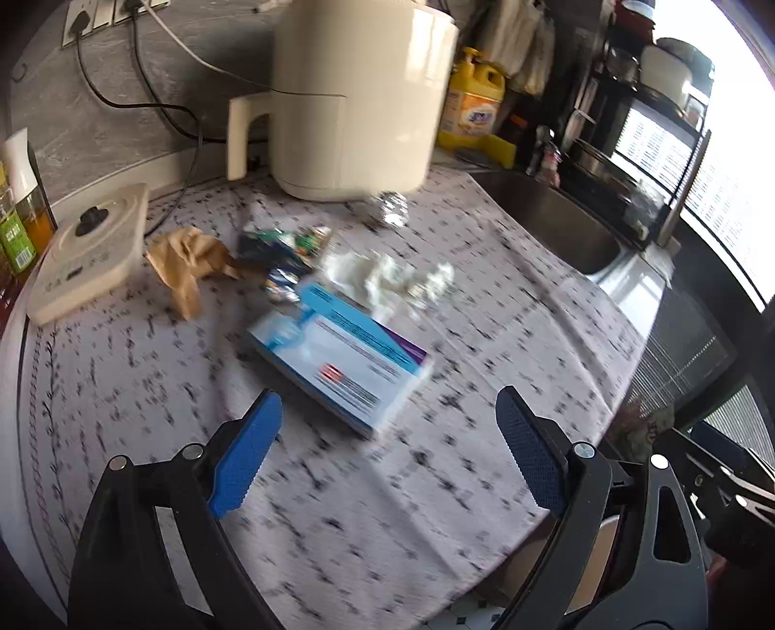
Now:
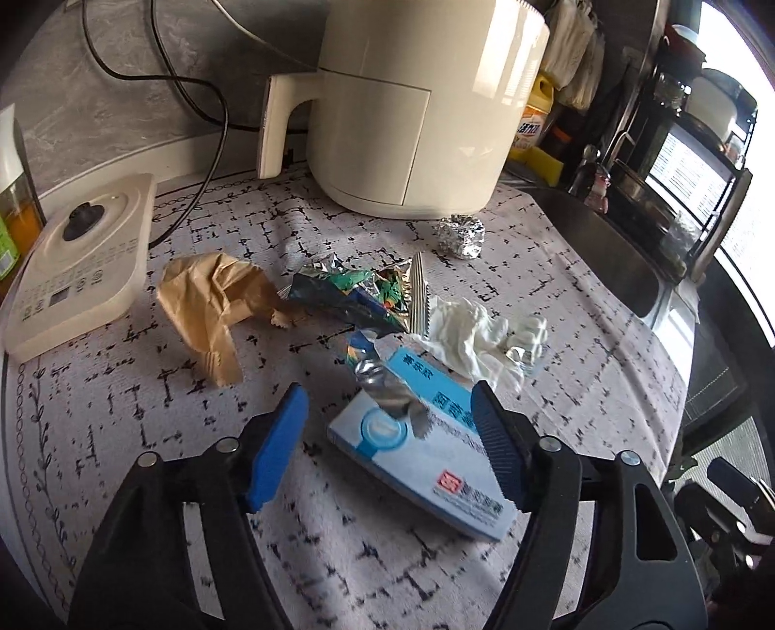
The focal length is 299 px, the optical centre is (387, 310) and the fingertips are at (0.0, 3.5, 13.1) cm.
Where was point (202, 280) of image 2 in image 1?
[176, 244]
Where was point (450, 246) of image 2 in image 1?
[376, 218]
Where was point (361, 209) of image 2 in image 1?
[305, 196]
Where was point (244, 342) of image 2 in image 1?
[208, 291]
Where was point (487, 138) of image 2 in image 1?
[408, 128]
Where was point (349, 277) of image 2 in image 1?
[273, 235]
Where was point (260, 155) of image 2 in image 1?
[228, 161]
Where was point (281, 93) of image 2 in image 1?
[239, 111]
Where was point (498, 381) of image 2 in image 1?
[396, 310]
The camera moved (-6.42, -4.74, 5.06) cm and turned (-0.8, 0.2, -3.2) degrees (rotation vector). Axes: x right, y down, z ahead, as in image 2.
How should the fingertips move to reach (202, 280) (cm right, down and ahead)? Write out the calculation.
Same point in image 1: (176, 244)
Lens distortion: too large to triangulate
Depth ≈ 13.6 cm
Right of the camera ≈ -9.8 cm
Down from the camera ≈ -1.6 cm
From the fingertips = (right, down, depth) - fingertips = (-9.8, -1.6, 13.6) - (0.0, 3.5, 13.1) = (-9.8, -5.1, 0.5) cm
Between the fingers? no
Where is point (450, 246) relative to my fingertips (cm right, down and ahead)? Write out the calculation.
Same point in image 1: (376, 218)
Lens distortion: small
With the camera's turn undone = (376, 218) rotated by (0.8, -0.2, 3.2) degrees = (380, 213)
Shift in x = 380 - 450 = -70 px
Pixels from centre = 380 - 387 = -7 px
Depth = (focal length · move right - pixels from centre · move ahead) / shift = (299 · (-6.42) - (-7) · 5.06) / (-70) = (-1919.58 - (-35.42)) / (-70) = -1884.16 / (-70) = 26.9 cm
Right of the camera ≈ 5.9 cm
Down from the camera ≈ -5.9 cm
From the fingertips = (right, down, depth) - fingertips = (5.9, -5.9, 26.9) - (0.0, 3.5, 13.1) = (5.9, -9.4, 13.8) cm
Between the fingers? no
